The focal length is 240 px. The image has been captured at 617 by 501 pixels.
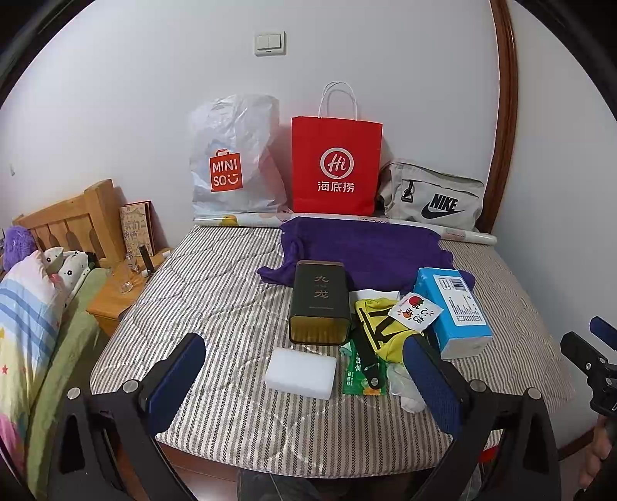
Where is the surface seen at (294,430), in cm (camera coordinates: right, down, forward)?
(-1.1, 18.7, 22.5)

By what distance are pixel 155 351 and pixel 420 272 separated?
45.2 cm

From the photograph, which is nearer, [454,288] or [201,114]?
[454,288]

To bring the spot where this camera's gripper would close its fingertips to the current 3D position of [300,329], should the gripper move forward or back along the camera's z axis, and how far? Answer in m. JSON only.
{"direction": "forward", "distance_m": 0.175}

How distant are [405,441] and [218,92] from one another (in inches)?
34.70

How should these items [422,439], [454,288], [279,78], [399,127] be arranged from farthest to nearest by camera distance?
[399,127], [279,78], [454,288], [422,439]

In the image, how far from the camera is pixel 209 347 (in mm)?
312

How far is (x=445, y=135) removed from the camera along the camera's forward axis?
1.892ft

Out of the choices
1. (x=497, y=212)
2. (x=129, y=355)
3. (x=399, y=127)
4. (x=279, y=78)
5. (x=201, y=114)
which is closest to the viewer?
(x=129, y=355)

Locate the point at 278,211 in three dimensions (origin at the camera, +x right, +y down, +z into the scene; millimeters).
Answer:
(-68, -151, 617)

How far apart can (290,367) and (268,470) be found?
131mm

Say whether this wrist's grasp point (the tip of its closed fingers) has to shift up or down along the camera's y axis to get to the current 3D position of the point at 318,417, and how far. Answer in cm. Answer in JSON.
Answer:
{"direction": "down", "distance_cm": 14.2}

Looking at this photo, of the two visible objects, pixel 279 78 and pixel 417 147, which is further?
pixel 417 147

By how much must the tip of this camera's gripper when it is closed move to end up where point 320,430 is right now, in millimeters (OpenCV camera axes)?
(19, 152, 95)

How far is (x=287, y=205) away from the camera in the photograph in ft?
2.192

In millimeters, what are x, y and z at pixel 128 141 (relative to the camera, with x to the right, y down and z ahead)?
(-639, -459, 586)

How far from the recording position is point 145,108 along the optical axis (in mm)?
525

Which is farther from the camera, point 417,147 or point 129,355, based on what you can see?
point 417,147

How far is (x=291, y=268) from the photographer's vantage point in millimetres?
405

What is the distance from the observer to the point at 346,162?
1.816 feet

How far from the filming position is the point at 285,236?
0.477 meters

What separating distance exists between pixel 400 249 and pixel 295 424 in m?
0.436

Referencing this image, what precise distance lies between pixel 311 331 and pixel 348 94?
63.6cm

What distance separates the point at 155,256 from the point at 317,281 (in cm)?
75.7

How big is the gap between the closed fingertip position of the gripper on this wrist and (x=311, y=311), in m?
0.165

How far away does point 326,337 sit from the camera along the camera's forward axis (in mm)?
313

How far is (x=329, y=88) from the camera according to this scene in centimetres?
52.8
